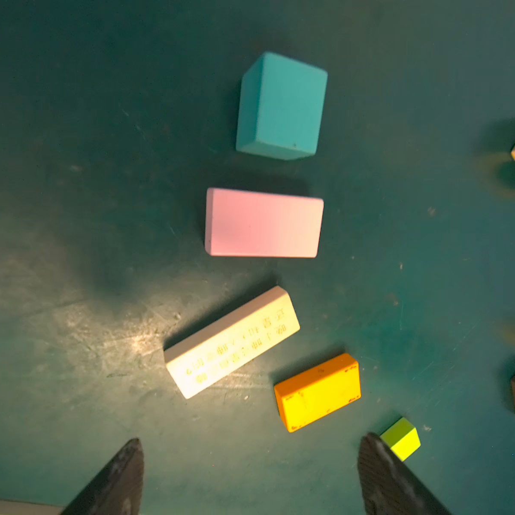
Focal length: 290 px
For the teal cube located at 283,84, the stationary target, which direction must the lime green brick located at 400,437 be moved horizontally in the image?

left

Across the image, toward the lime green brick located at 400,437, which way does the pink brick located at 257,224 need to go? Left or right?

right

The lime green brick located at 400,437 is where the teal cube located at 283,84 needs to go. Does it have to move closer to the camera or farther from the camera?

farther

